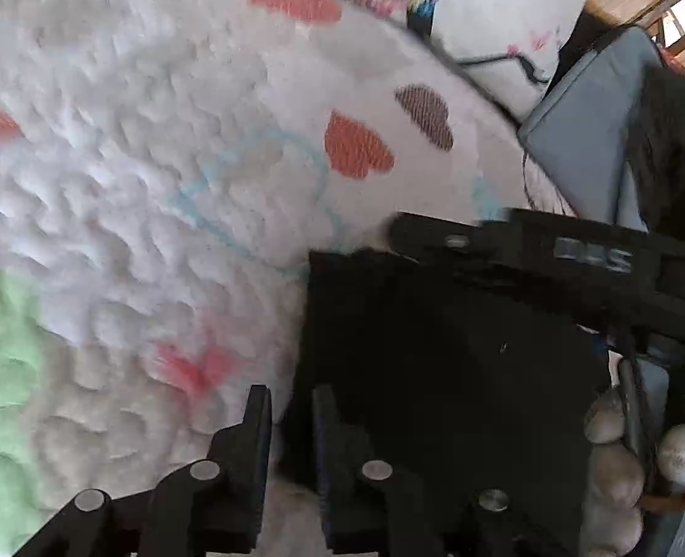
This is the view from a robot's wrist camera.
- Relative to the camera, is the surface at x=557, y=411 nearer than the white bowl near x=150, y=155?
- I can't find the white bowl in this picture.
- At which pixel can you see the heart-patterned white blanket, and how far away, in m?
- x=80, y=190, 0.13 m
